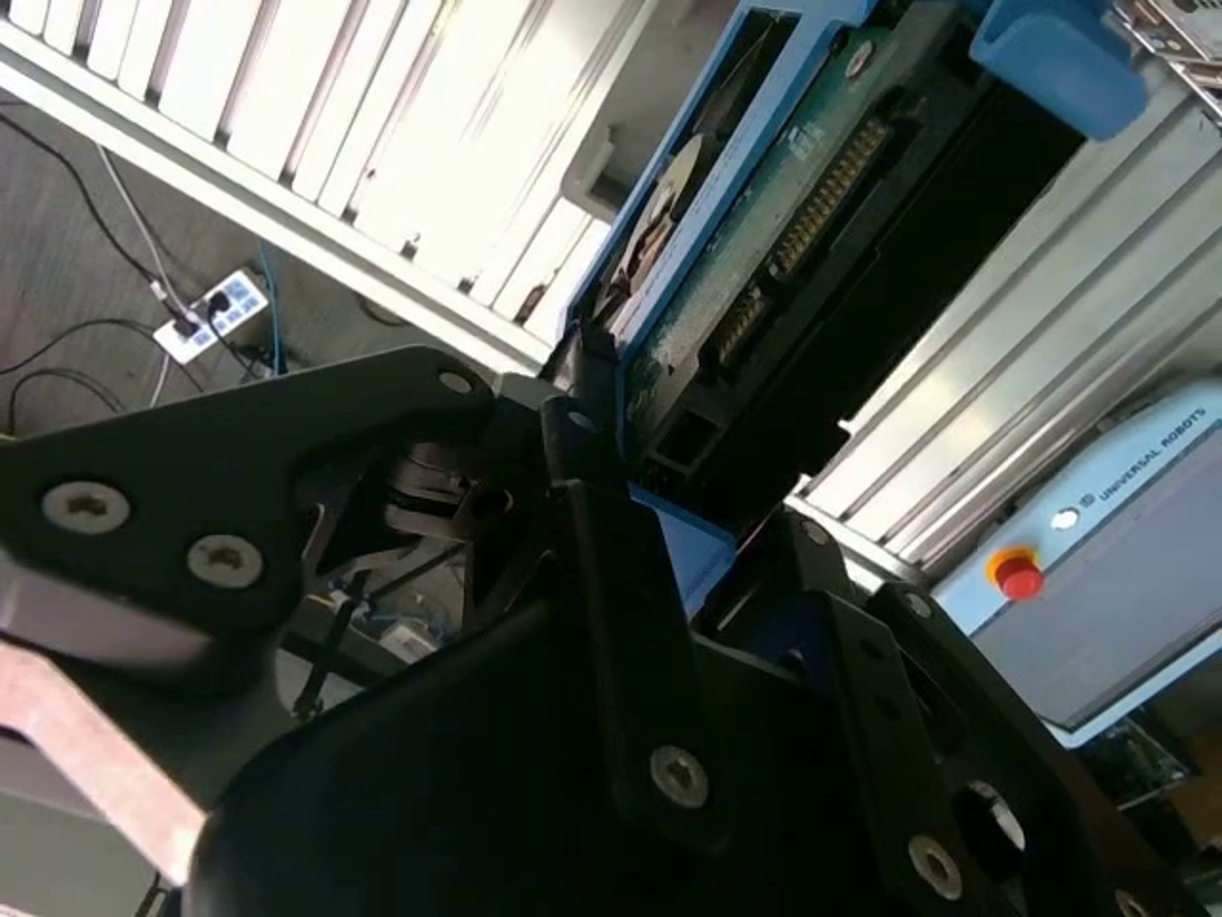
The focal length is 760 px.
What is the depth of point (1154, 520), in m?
0.52
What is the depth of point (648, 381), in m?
0.14
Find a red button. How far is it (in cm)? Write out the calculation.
Pixel: (1020, 577)
Endpoints: (995, 577), (1043, 577)
Size in the image = 1043 - 995 = 48 px
Actual size ≈ 3.1 cm
Distance from the camera = focal length × actual size / size in the image = 760 × 3.1 / 48 = 49.1 cm
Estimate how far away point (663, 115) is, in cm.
40.9
